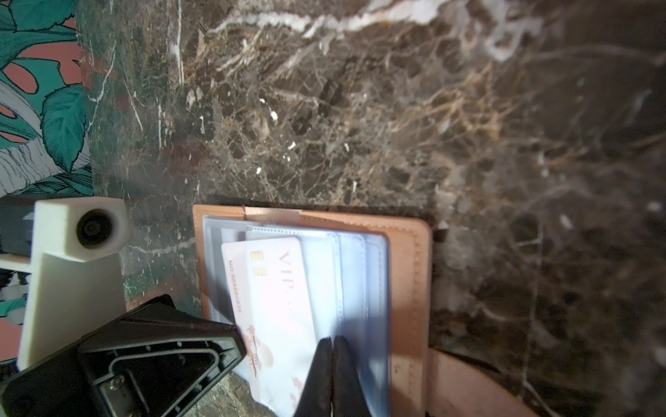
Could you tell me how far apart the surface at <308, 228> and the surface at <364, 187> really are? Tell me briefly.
approx 2.8 cm
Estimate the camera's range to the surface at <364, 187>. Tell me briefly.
9.0 cm, roughly.
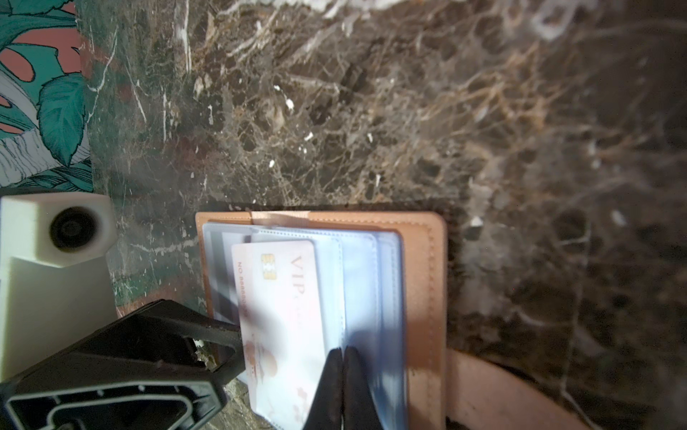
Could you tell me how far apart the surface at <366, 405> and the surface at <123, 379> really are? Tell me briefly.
approx 10.5 cm
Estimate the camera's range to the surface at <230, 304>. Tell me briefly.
15.3 cm, roughly.
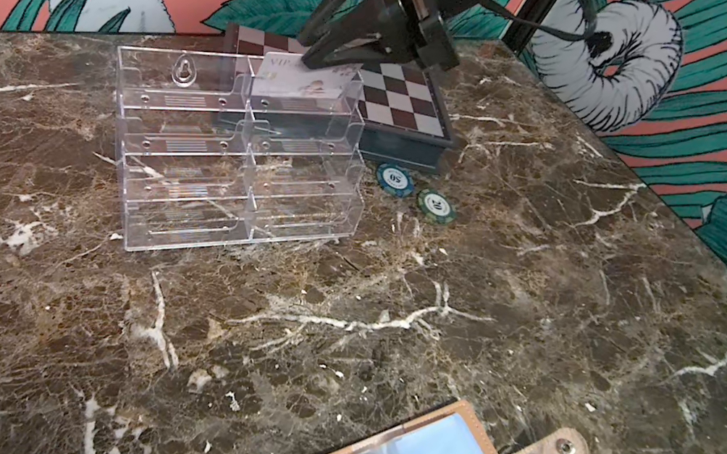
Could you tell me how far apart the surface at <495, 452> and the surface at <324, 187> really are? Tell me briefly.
approx 22.5 cm
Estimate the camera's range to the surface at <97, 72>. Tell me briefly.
43.4 cm, roughly.
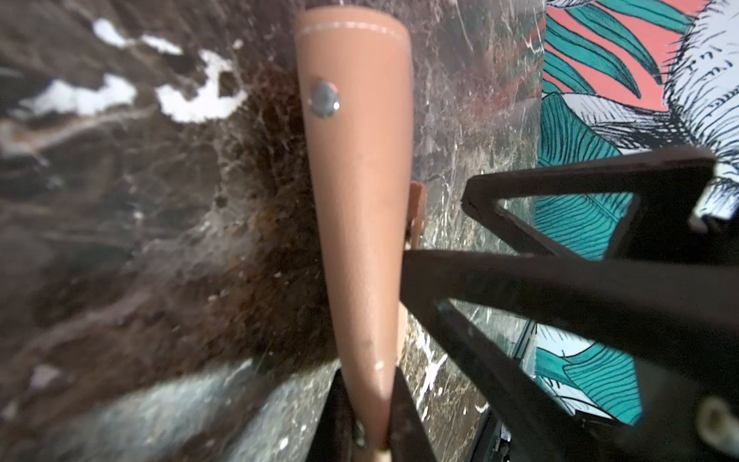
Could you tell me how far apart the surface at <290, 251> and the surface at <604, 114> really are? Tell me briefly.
approx 62.3 cm
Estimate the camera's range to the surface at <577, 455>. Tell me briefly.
7.5 cm, roughly.
